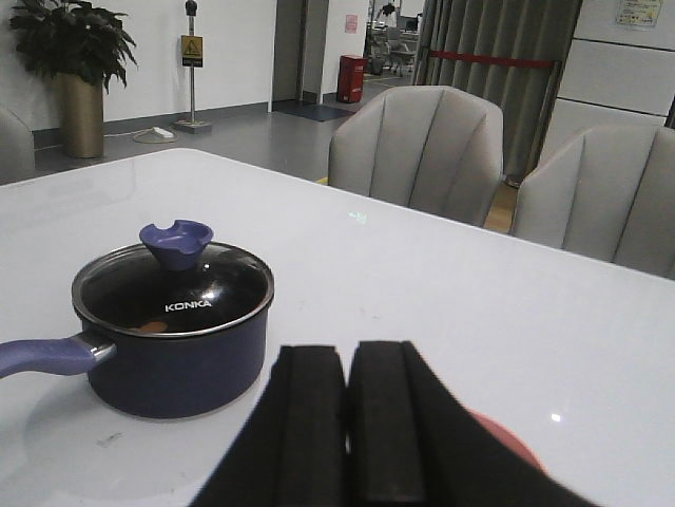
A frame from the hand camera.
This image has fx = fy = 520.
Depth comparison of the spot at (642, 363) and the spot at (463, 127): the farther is the spot at (463, 127).
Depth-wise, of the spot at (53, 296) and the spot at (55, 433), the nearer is the spot at (55, 433).
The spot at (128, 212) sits eighty-three centimetres from the camera.
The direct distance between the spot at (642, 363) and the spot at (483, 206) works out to seventy-three centimetres.
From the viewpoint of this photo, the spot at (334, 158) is one hundred forty-five centimetres away.
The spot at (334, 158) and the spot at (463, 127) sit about thirty-six centimetres from each other.
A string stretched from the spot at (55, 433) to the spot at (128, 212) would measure forty-seven centimetres.
